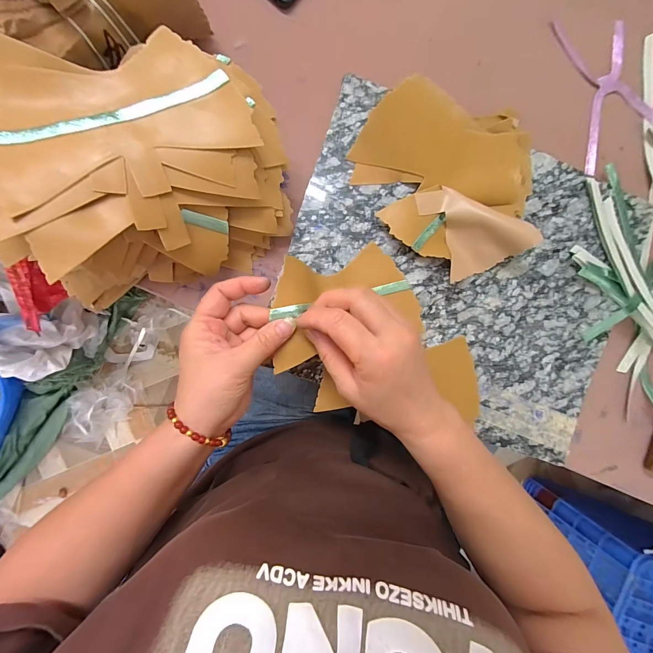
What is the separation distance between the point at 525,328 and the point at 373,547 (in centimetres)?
26.1

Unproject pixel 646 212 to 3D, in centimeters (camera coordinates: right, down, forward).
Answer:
(33.9, -12.1, 34.4)

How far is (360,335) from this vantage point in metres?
0.219

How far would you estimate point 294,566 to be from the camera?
0.195 metres

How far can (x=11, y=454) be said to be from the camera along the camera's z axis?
3.025ft

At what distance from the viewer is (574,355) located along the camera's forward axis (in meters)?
0.348

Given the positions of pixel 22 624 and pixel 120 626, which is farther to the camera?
pixel 22 624

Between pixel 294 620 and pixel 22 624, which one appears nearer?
pixel 294 620

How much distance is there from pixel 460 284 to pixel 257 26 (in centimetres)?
32.3

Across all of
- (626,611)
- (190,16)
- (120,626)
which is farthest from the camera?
(626,611)

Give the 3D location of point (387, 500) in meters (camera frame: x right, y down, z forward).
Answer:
(0.059, 0.168, 0.312)

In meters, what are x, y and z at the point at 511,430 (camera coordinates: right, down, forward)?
(0.197, 0.111, 0.345)

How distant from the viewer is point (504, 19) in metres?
0.371

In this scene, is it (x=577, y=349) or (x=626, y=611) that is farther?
(x=626, y=611)

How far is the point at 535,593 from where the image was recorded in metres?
0.248

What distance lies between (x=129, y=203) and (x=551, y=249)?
0.391 m

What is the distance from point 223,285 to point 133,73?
156 mm

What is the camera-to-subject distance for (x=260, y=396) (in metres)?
0.424

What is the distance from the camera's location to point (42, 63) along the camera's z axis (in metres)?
0.213

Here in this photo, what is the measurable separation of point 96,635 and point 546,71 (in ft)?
2.029

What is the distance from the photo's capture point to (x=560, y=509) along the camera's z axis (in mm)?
969

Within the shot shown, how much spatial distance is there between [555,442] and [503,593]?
166 millimetres

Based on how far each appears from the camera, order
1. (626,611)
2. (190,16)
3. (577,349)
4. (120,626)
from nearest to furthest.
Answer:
(120,626) < (190,16) < (577,349) < (626,611)
